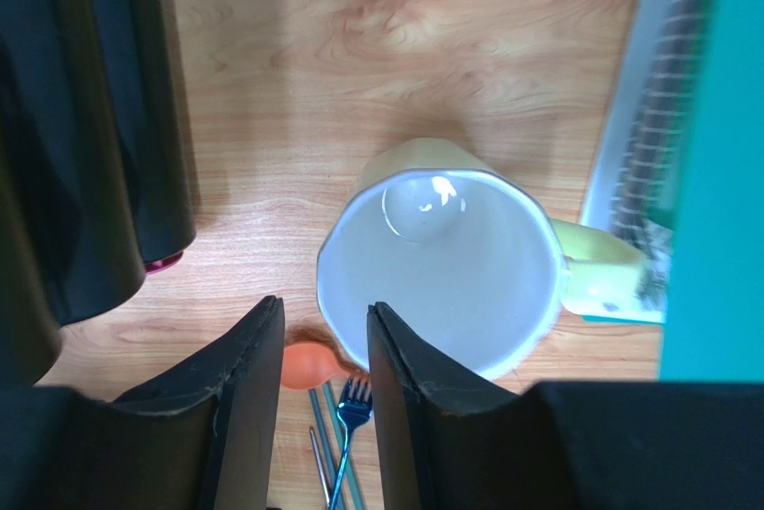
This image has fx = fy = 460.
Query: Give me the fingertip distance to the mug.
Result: roughly 4.7 inches
